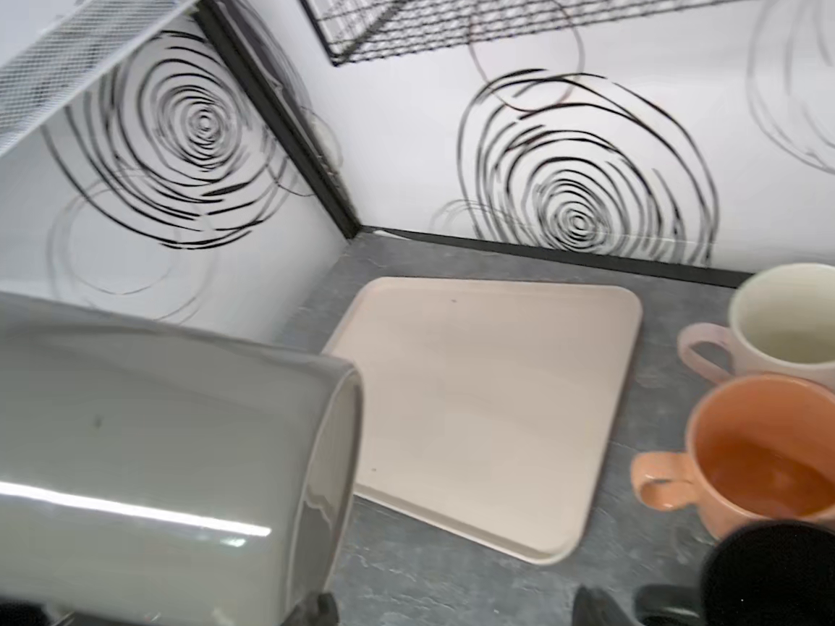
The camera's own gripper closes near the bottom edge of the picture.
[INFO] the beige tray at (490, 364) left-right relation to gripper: Right
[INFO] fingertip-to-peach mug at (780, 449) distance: 13.0 in
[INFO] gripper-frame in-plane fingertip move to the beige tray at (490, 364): Right: 1.8 in and down: 6.8 in
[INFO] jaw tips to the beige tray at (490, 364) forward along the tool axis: 15.3 in
